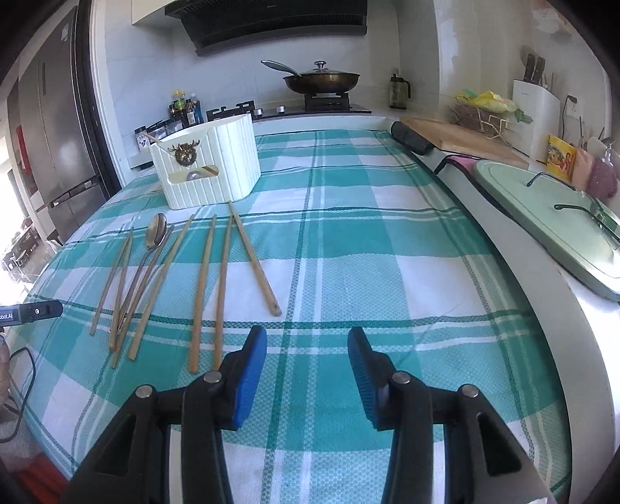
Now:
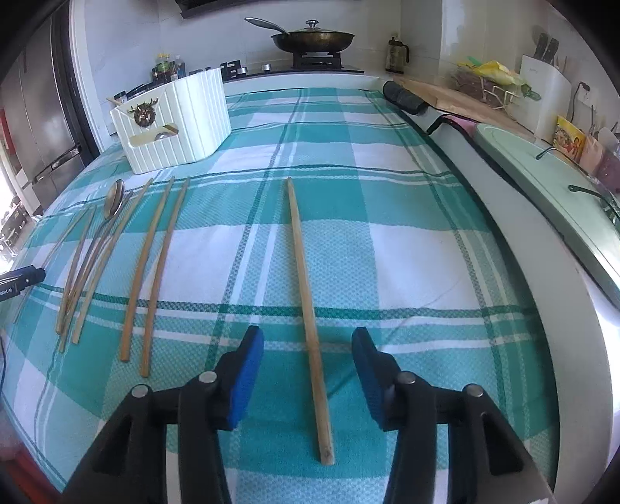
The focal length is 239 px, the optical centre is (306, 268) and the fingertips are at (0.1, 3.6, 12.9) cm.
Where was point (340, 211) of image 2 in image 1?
[371, 246]
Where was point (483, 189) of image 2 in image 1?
[483, 220]
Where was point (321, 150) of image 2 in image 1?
[347, 193]
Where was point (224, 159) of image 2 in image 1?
[261, 200]
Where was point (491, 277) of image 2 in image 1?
[493, 289]
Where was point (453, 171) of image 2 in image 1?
[458, 206]
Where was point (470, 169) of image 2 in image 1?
[472, 203]
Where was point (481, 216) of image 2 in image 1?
[483, 242]
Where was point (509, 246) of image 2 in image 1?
[507, 264]
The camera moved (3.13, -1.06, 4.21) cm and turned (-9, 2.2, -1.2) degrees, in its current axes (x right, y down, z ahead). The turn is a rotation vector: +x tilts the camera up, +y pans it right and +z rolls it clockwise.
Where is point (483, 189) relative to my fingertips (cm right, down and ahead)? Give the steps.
Match in image 1: (483, 220)
Lens distortion: too large to triangulate
Depth by eye ≈ 17.3 cm
Right of the camera ≈ 17.1 cm
Down from the camera ≈ -7.5 cm
Offset = (right, down, depth) − fingertips = (17.1, -7.5, 17.3) − (0.1, 3.6, 12.9) = (17.0, -11.1, 4.4) cm
Between the fingers? no
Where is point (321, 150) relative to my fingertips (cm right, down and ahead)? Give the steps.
Match in image 1: (347, 193)
Lens distortion: small
Corrected for the turn = (347, 193) rotated by (9, -2.2, 1.2) degrees = (342, 151)
Parallax in x = 342 − 321 = 21 px
Pixels from centre = 342 − 306 = 36 px
Depth = (focal length × move right − pixels from centre × move ahead) / parallax = (239 × 3.13 − 36 × 4.21) / 21 = (748.07 − 151.56) / 21 = 596.51 / 21 = 28.4 cm
Right of the camera ≈ 2.1 cm
Down from the camera ≈ -15.4 cm
Offset = (right, down, depth) − fingertips = (2.1, -15.4, 28.4) − (0.1, 3.6, 12.9) = (2.0, -19.0, 15.5) cm
Between the fingers? no
